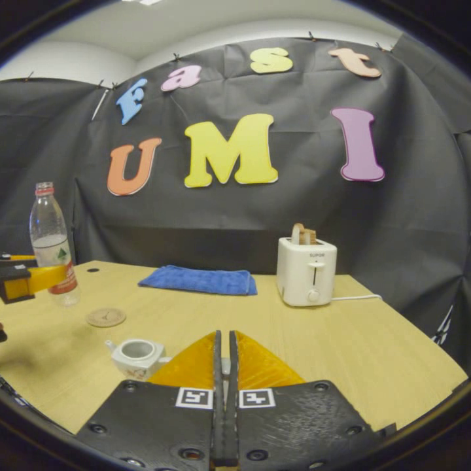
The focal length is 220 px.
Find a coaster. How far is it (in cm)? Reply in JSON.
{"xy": [105, 318], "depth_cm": 41.2}
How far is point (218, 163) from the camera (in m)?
0.75
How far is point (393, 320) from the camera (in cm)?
35.6
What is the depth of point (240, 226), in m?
0.76
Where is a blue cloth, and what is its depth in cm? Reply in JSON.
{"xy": [218, 282], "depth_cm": 66.4}
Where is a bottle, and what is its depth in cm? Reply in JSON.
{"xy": [47, 226], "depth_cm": 23.0}
